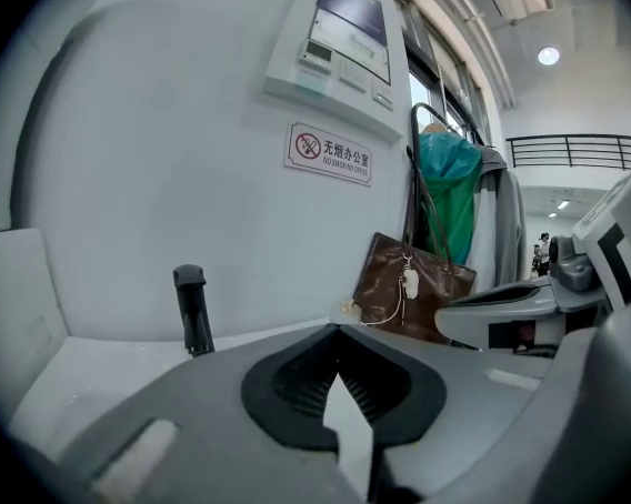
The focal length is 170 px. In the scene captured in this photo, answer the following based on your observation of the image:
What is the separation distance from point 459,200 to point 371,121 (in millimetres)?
409

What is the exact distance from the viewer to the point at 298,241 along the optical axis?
37.1 cm

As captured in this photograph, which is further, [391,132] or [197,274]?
[391,132]

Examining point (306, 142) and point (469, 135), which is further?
point (469, 135)

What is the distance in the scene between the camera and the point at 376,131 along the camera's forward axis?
0.403 m

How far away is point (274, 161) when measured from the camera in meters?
0.320

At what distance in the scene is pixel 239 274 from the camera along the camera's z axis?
32.4 centimetres

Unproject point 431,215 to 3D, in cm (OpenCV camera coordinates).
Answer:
(36.0, -11.2, 44.4)

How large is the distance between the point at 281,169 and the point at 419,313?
48.8 centimetres

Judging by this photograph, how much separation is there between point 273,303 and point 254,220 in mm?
184

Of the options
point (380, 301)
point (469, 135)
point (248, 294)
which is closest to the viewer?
point (248, 294)

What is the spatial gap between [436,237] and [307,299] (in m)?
0.430

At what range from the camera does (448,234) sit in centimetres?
49.2

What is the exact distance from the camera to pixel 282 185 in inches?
13.24

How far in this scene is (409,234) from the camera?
47.2 cm

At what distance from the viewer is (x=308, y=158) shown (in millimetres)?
349

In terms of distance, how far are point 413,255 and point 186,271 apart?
19.62 inches

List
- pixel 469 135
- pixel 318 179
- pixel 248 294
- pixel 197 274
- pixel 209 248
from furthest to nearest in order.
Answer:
pixel 469 135 > pixel 318 179 > pixel 248 294 > pixel 209 248 > pixel 197 274

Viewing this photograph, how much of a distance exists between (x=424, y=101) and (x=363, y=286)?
1711 millimetres

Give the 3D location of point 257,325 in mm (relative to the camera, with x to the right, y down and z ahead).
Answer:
(-131, 164, 352)

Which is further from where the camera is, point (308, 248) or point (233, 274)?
point (308, 248)

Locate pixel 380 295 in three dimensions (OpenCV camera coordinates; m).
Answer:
(0.170, 0.118, 0.417)

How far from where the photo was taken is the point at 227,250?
0.308 metres
